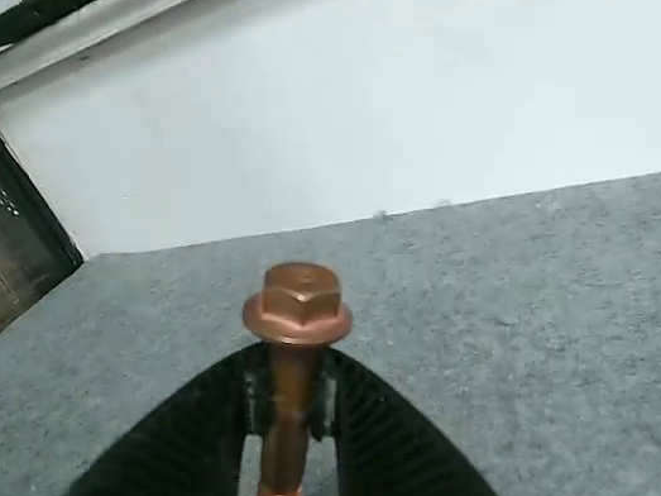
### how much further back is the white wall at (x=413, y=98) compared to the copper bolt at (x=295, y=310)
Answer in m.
0.366

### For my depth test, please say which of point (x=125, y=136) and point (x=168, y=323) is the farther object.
point (x=125, y=136)

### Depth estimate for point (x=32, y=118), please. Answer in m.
0.657

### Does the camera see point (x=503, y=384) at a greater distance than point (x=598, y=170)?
nope

